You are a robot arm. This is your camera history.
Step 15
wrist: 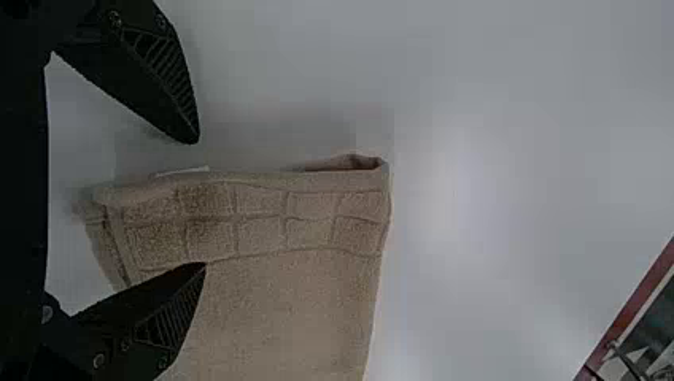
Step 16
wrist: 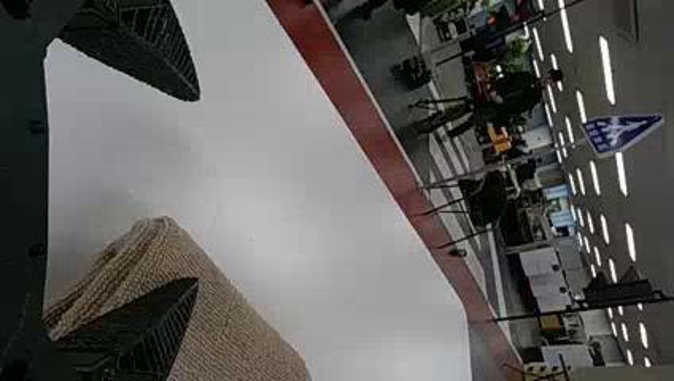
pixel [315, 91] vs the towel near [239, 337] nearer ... the towel near [239, 337]
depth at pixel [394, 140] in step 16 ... 328.4 cm
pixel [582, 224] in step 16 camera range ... 582.7 cm
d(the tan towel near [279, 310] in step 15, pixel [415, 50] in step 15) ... 19.4 cm
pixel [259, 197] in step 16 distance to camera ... 31.5 cm
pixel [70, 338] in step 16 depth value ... 12.1 cm
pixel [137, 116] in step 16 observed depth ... 23.4 cm
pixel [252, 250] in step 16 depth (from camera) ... 28.8 cm
